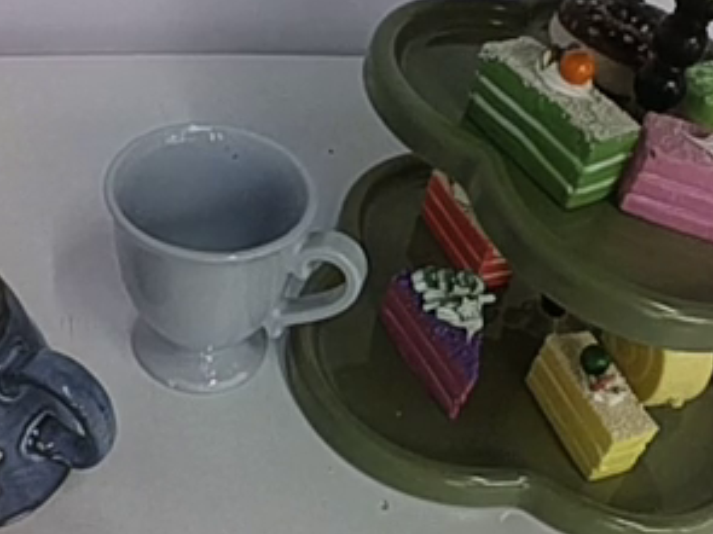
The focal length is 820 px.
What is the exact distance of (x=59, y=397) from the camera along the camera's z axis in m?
0.268

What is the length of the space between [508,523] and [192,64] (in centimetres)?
38.7

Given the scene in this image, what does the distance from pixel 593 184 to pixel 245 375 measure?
0.601 feet

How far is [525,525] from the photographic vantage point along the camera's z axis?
34.7 centimetres

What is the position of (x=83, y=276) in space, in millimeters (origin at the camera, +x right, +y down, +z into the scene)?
(-140, 6, 407)

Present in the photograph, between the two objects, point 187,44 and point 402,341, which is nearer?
point 402,341

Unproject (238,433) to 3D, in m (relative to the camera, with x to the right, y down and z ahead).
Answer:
(-0.053, 0.074, 0.359)

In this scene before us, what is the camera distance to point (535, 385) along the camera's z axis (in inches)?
15.38

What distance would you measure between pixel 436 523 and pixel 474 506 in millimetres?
19

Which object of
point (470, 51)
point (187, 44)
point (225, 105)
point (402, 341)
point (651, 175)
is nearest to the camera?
point (651, 175)

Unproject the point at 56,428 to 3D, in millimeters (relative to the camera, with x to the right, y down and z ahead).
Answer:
(-109, 59, 284)

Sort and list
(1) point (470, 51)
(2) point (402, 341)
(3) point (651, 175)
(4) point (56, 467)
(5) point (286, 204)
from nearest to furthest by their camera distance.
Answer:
(3) point (651, 175) → (4) point (56, 467) → (5) point (286, 204) → (1) point (470, 51) → (2) point (402, 341)

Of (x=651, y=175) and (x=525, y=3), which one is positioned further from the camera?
(x=525, y=3)

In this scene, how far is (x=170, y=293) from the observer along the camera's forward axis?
1.046 feet

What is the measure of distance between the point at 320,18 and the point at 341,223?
0.747 feet

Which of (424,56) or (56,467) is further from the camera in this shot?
(424,56)

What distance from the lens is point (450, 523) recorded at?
0.343 meters

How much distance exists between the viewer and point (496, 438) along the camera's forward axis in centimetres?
37.5

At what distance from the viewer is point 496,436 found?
375mm

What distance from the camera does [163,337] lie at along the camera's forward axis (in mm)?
370

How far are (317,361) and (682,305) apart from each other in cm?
17.8

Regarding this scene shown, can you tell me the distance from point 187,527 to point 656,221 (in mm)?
223

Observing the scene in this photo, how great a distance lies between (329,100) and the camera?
1.864 feet
